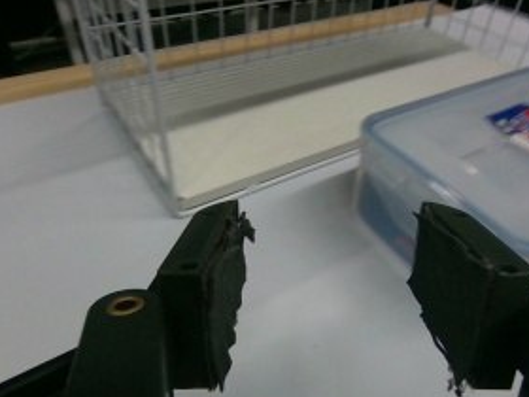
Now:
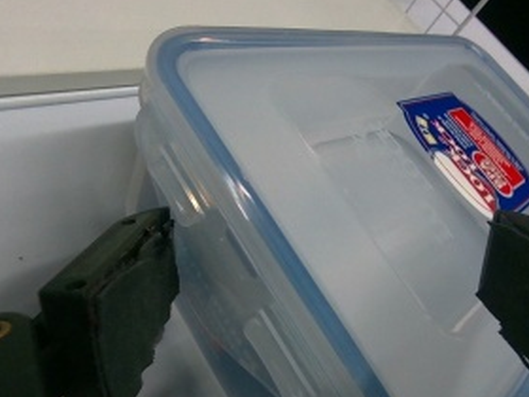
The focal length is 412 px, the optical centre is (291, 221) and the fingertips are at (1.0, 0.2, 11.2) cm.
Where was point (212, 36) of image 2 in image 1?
[383, 114]
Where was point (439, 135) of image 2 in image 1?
[515, 126]
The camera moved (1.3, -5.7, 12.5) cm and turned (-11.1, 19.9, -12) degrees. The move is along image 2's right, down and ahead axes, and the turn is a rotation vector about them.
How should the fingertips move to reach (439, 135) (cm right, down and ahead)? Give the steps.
Match in image 1: (515, 126)
Lens distortion: too large to triangulate
Estimated depth ≈ 14.4 cm
Right of the camera = (x - centre x) × depth / focal length = (439 - 291) × 14.4 / 412 = 5.2 cm
Down from the camera = (y - centre y) × depth / focal length = (135 - 221) × 14.4 / 412 = -3.0 cm
Offset = (right, down, depth) - fingertips = (5.2, -3.0, 14.4) - (1.0, 0.2, 11.2) = (4.2, -3.2, 3.2) cm
Between the fingers? no
